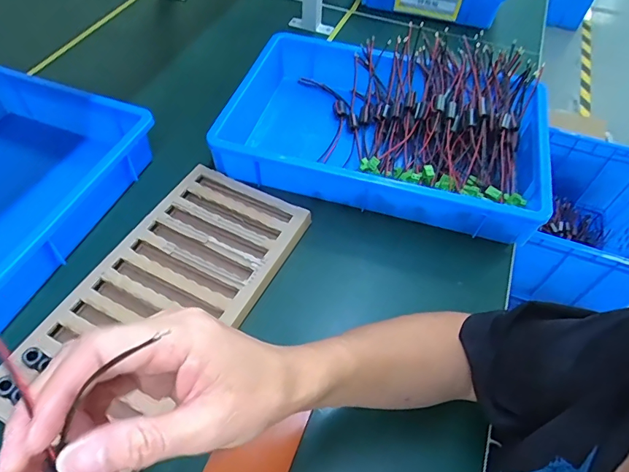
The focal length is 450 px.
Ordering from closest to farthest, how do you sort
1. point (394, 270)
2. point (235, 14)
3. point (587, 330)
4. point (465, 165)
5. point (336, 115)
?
point (587, 330) < point (394, 270) < point (465, 165) < point (336, 115) < point (235, 14)

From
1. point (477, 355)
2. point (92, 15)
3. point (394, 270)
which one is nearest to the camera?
point (477, 355)

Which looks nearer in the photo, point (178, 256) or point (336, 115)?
point (178, 256)

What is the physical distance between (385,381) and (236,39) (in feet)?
2.501

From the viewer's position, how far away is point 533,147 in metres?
0.667

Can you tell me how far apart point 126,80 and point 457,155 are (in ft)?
1.943

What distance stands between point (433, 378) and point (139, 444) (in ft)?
0.794

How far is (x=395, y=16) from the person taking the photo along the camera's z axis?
0.907 meters

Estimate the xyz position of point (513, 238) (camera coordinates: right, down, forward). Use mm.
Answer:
(254, 3, 570)

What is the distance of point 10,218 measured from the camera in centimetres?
58.5

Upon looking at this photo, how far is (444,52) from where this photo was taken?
0.675 m

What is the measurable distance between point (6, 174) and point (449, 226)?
0.619 metres

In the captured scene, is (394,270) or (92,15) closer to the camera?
(394,270)

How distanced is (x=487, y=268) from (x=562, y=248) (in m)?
0.500

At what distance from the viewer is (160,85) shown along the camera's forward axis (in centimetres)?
78.3

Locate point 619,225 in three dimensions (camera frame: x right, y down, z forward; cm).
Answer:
(78.1, -2.7, 114.2)

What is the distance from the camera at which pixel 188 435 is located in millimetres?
213

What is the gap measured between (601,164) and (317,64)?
0.894 m

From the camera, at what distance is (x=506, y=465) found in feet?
1.176

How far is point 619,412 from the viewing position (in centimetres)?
27.8

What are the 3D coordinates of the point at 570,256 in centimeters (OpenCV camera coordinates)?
(55.3, 4.3, 96.4)

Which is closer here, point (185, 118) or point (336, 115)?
point (336, 115)

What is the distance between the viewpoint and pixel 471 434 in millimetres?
414
